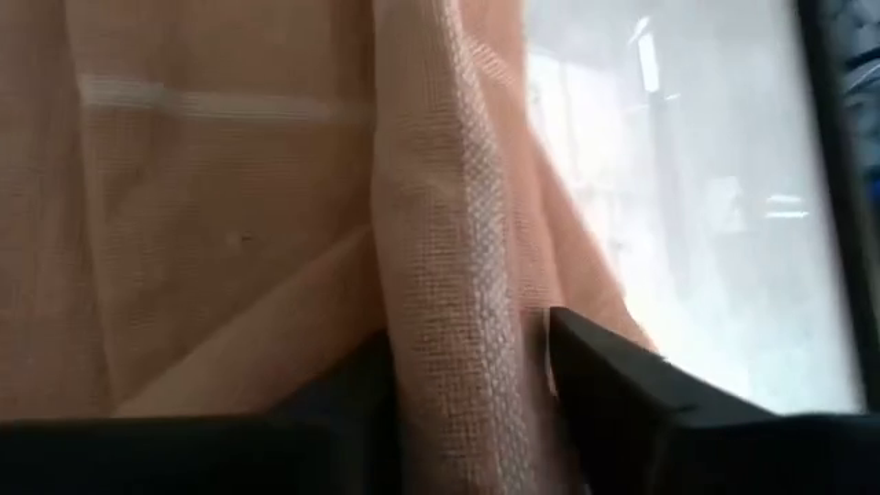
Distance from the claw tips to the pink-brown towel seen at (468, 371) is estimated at 3.5 centimetres.
